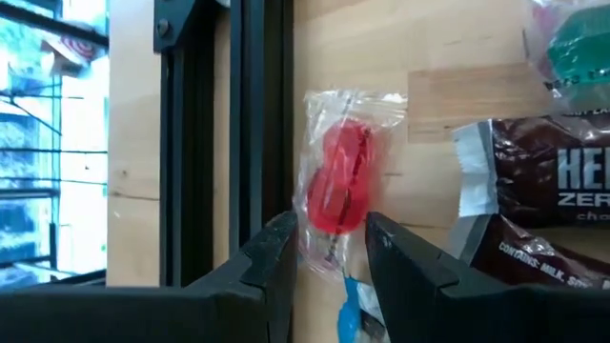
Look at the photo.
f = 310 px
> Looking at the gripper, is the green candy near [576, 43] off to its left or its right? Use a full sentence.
The lateral correction needed for the green candy near [576, 43] is to the right.
